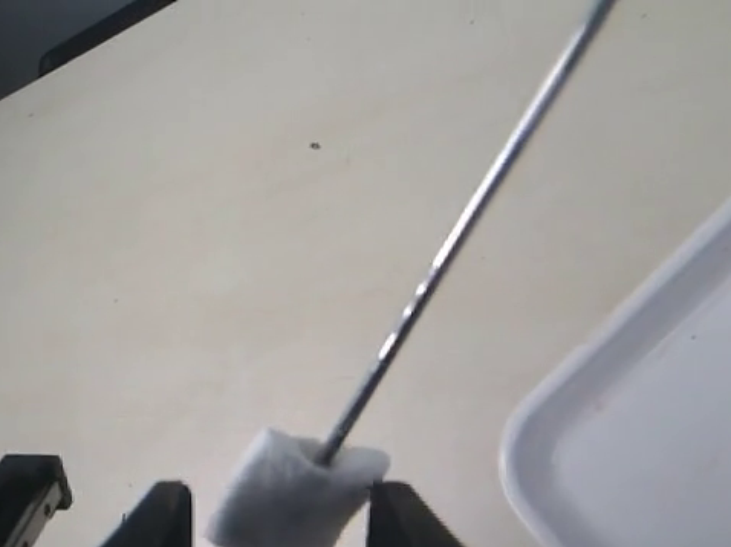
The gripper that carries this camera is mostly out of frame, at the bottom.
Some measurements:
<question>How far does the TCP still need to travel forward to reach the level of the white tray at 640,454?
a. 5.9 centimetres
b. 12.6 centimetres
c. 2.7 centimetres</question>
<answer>b. 12.6 centimetres</answer>
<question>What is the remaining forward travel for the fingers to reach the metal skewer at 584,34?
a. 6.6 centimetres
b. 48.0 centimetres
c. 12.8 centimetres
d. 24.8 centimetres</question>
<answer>d. 24.8 centimetres</answer>
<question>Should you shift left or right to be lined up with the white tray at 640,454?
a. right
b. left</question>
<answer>a. right</answer>
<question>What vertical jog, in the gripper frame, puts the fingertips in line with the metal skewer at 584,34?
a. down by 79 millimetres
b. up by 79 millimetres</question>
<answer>b. up by 79 millimetres</answer>
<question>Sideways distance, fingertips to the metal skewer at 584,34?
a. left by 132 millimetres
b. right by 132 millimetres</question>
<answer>b. right by 132 millimetres</answer>
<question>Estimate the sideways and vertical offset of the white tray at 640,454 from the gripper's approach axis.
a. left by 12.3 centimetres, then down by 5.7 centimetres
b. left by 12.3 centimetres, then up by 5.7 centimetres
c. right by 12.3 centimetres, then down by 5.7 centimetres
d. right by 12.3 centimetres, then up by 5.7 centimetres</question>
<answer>c. right by 12.3 centimetres, then down by 5.7 centimetres</answer>
